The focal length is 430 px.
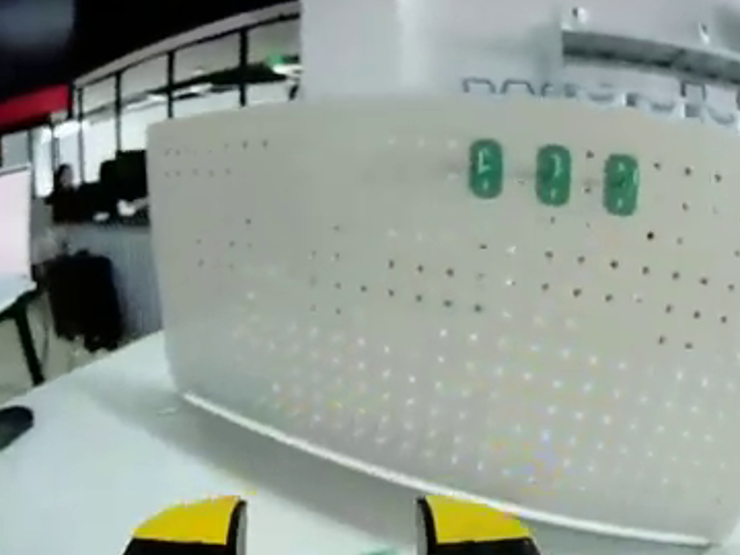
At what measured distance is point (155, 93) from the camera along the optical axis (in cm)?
431.9

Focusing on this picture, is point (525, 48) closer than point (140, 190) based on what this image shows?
Yes

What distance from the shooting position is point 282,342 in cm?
44.2

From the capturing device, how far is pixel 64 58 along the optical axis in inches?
20.27

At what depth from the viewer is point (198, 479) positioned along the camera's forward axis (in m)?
0.398

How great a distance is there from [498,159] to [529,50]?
8.602 feet

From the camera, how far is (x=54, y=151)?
16.941ft

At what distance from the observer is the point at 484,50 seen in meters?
2.476

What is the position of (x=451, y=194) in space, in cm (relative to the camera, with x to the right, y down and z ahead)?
(6.3, -6.4, 33.0)

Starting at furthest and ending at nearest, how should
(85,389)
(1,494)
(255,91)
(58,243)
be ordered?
1. (255,91)
2. (58,243)
3. (85,389)
4. (1,494)

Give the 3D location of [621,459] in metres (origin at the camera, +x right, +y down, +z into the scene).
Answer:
(0.225, 0.155, 0.313)

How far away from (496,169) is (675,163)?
0.457 ft

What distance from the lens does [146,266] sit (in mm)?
2323

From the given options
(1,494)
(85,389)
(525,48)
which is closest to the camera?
(1,494)

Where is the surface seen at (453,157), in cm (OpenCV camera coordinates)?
(6.4, -9.2, 32.1)

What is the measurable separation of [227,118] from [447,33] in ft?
8.759

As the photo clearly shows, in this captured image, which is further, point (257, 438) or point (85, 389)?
point (85, 389)

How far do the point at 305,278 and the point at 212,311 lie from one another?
144 millimetres

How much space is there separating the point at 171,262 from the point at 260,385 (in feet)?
0.607

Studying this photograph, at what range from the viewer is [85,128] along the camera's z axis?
4.943 m

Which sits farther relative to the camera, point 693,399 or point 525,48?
point 525,48

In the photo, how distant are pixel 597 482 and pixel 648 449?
0.189 feet

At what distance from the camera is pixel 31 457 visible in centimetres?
37.5
